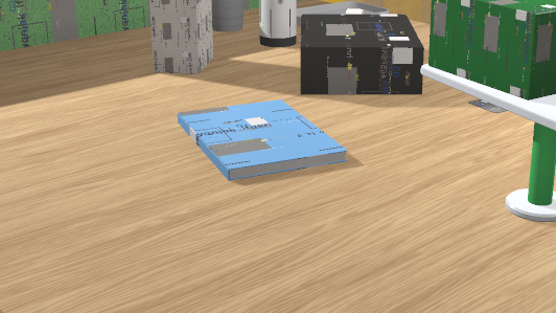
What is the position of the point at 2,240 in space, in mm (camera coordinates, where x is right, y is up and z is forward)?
(-240, -73, 777)

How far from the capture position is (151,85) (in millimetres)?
1214

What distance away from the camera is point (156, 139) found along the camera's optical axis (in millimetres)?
1009

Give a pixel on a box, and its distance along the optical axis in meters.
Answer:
(180, 10), 1.235 meters

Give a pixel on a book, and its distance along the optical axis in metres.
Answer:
(259, 139), 0.968 metres

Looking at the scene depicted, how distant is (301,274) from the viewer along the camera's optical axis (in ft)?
2.321

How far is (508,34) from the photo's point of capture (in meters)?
0.769

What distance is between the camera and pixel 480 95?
2.607 feet

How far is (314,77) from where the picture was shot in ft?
3.794

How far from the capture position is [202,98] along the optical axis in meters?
1.154

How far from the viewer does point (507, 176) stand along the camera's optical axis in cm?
89.2
